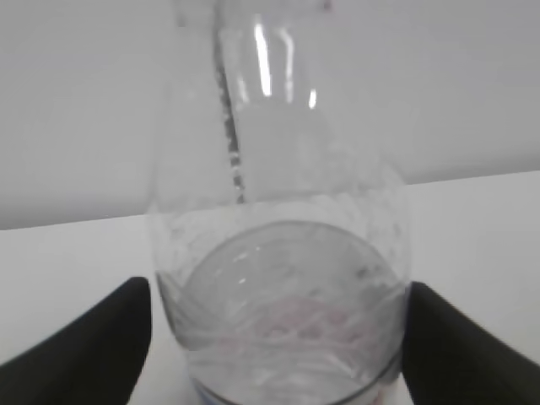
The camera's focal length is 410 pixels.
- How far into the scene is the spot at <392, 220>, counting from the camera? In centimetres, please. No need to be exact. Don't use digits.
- thirty-six centimetres
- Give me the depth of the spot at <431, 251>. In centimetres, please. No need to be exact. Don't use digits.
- thirty-one centimetres
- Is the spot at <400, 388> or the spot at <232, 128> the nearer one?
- the spot at <400, 388>
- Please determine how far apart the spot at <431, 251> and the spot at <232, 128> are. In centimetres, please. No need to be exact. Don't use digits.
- nineteen centimetres
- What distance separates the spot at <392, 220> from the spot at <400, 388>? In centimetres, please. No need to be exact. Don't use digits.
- sixteen centimetres
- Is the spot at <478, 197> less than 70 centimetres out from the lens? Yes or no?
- yes
